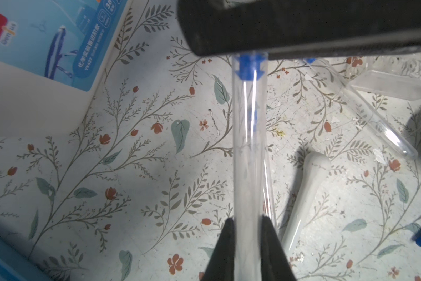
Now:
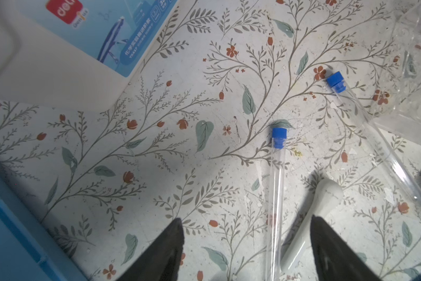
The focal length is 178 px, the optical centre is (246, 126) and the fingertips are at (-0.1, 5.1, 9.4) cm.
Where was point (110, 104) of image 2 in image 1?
[77, 123]
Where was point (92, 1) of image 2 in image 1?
[19, 13]
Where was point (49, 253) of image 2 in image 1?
out of view
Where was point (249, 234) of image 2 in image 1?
[245, 224]
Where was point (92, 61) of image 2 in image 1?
[40, 79]
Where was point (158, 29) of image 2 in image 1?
[112, 35]
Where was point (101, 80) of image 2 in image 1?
[58, 99]
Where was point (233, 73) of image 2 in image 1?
[200, 65]
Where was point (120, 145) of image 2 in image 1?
[96, 163]
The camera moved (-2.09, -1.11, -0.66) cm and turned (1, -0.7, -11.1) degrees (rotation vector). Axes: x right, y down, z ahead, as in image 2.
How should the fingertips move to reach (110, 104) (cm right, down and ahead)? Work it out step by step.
Same point in image 1: (77, 123)
Lens distortion: small
Corrected for the turn = (77, 123) rotated by (-1, 0.7, 11.1) degrees = (85, 94)
Disparity in x = 85 − 110 = -25 px
Pixels from centre = 85 − 246 = -161 px
Depth = (focal length × move right − pixels from centre × move ahead) ÷ disparity = (178 × (-2.09) − (-161) × (-0.66)) ÷ (-25) = (-372.02 − 106.26) ÷ (-25) = -478.28 ÷ (-25) = 19.1 cm
Right of the camera ≈ -14.7 cm
Down from the camera ≈ -2.1 cm
From the fingertips = (right, down, depth) − fingertips = (-14.7, -2.1, 19.1) − (-0.1, 5.1, 9.4) = (-14.6, -7.2, 9.7) cm
Would the fingertips close on that exact spot? no
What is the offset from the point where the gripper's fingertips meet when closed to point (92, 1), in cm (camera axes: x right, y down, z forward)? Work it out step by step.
Same point in image 1: (19, 13)
Lens distortion: small
Corrected for the turn = (19, 13) rotated by (-1, 0.7, 11.1) degrees = (52, -21)
Disparity in x = 52 − 92 = -40 px
Pixels from centre = 52 − 246 = -194 px
Depth = (focal length × move right − pixels from centre × move ahead) ÷ disparity = (178 × (-2.09) − (-194) × (-0.66)) ÷ (-40) = (-372.02 − 128.04) ÷ (-40) = -500.06 ÷ (-40) = 12.5 cm
Right of the camera ≈ -10.9 cm
Down from the camera ≈ -8.2 cm
From the fingertips = (right, down, depth) − fingertips = (-10.9, -8.2, 12.5) − (-0.1, 5.1, 9.4) = (-10.8, -13.3, 3.1) cm
Would the fingertips close on that exact spot? no
